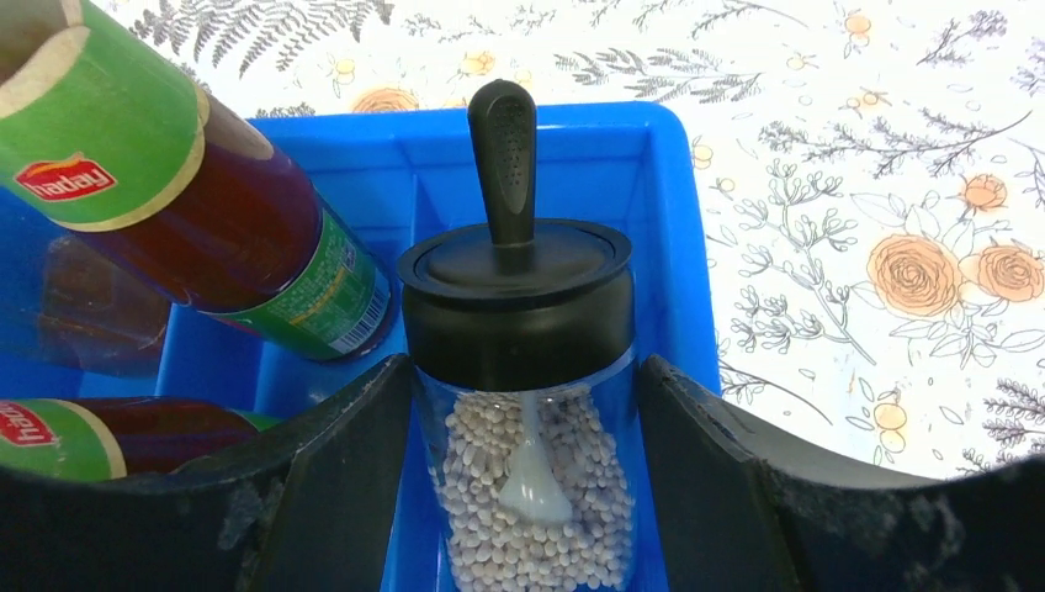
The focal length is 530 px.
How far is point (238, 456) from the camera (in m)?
0.081
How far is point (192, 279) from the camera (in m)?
0.134
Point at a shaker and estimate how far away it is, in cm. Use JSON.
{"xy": [516, 283], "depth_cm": 11.1}
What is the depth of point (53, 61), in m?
0.086
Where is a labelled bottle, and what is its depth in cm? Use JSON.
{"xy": [150, 172], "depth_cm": 10.6}
